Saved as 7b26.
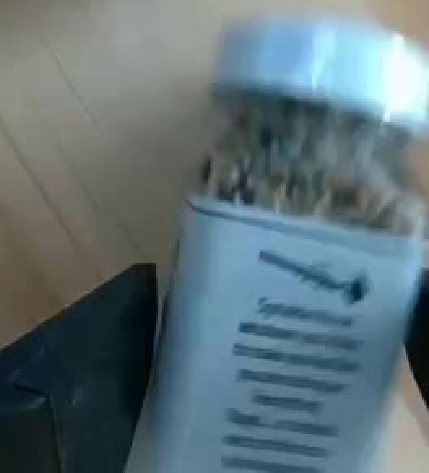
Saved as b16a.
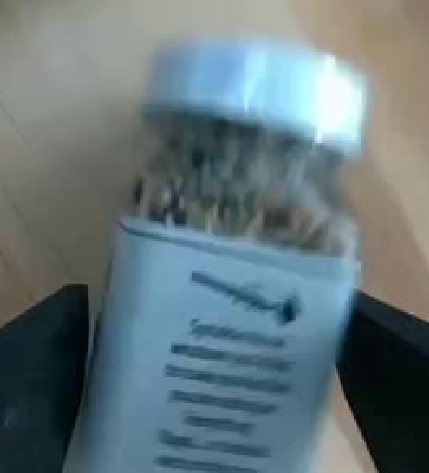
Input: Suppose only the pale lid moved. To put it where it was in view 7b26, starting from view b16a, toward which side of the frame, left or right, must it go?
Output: right
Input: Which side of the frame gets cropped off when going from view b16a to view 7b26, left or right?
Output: right
